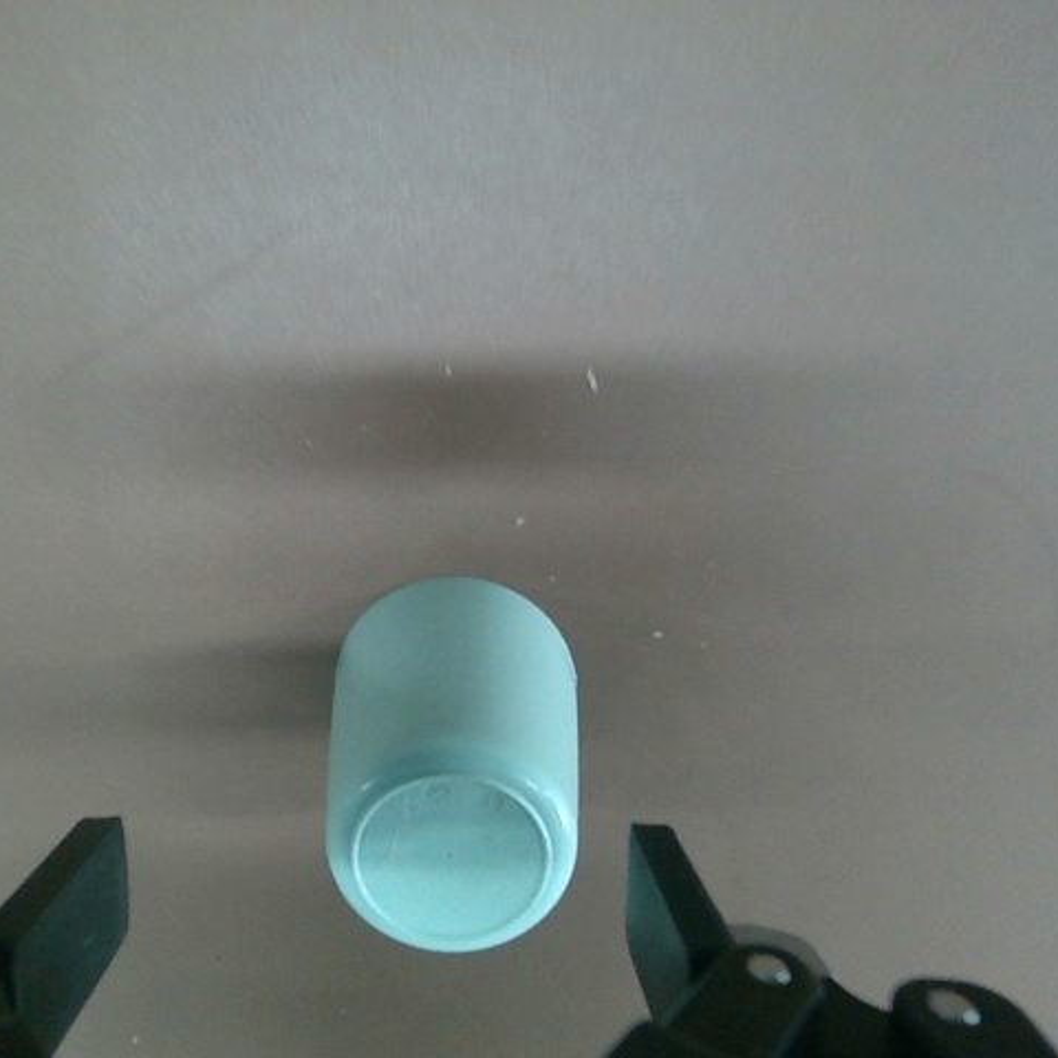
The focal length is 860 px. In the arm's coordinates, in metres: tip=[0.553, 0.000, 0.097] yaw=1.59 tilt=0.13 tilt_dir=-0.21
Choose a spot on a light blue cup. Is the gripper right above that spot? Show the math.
Light blue cup: pixel (452, 743)
Going straight down, the gripper lands at: (392, 797)
Error right in the image ≈ 0.013 m
Error up in the image ≈ 0.008 m
Image right, in the arm's axes = (cos(yaw), sin(yaw)) = (cos(1.59), sin(1.59)) = (-0.019, 1.000)
Image up, in the arm's axes = (-sin(yaw), cos(yaw)) = (-1.000, -0.019)
Move = error right × image right + error up × image up = 0.013 × (-0.019, 1.000) + 0.008 × (-1.000, -0.019) = (-0.008, 0.013) m
Goal = tip + move = (0.553, 0.000) + (-0.008, 0.013) = (0.545, 0.013) m
Length of the move = √((-0.008)² + 0.013²) = 0.015 m
Lined up (within 0.02 m)? 0.015 < 0.02, so yes
